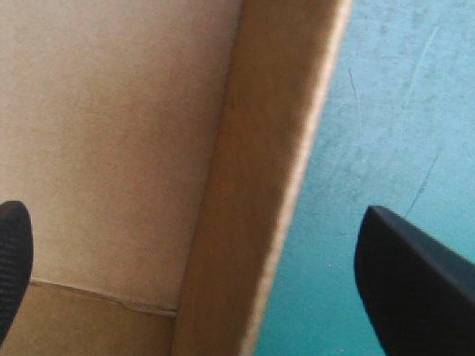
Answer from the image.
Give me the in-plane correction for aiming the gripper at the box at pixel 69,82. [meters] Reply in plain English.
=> Along its own axes, the gripper should go toward the box at pixel 69,82 by 0.050 metres to the left and 0.020 metres up.
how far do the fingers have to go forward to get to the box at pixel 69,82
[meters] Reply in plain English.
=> To be level with the box at pixel 69,82, the gripper must still advance 0.075 metres.
